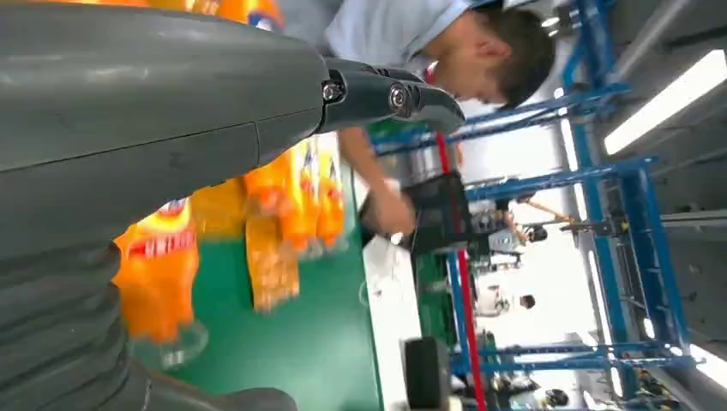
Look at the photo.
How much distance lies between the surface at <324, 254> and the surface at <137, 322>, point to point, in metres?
0.440
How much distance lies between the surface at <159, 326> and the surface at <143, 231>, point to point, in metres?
0.073
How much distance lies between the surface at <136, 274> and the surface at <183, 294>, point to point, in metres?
0.040
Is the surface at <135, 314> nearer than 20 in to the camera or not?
yes
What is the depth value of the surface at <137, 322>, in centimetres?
26.6
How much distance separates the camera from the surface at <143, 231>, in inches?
10.3
